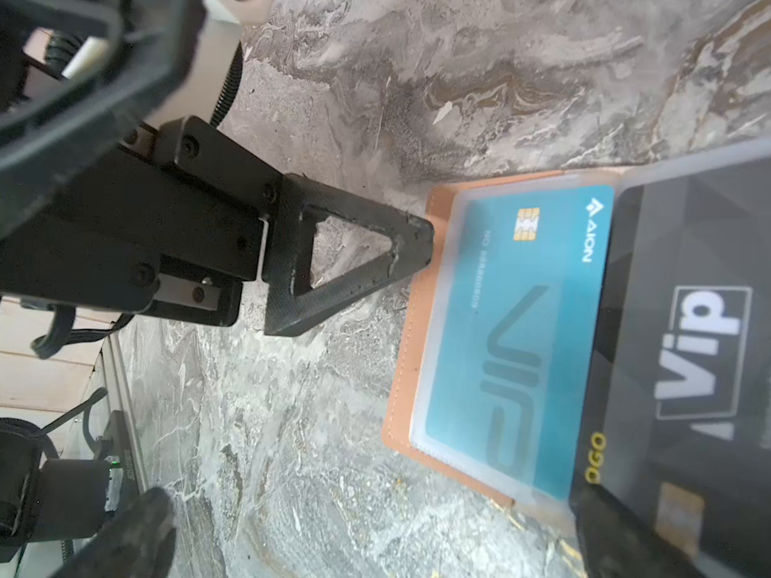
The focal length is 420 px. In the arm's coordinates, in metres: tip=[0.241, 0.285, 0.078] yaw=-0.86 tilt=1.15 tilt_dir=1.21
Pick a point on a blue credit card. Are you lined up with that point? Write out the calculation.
Blue credit card: at (522, 305)
Spot straight below the gripper: (494, 504)
Error right in the picture ≈ 0.021 m
Error up in the picture ≈ 0.054 m
Picture right, in the arm's axes = (cos(yaw), sin(yaw)) = (cos(-0.86), sin(-0.86)) = (0.652, -0.758)
Picture up, in the arm's axes = (-sin(yaw), cos(yaw)) = (0.758, 0.652)
Move = error right × picture right + error up × picture up = 0.021 × (0.652, -0.758) + 0.054 × (0.758, 0.652) = (0.055, 0.019) m
Goal = tip + move = (0.241, 0.285) + (0.055, 0.019) = (0.296, 0.304) m
Distance to move = √(0.055² + 0.019²) = 0.058 m
Lined up (within 0.02 m)? 0.058 ≥ 0.02, so no
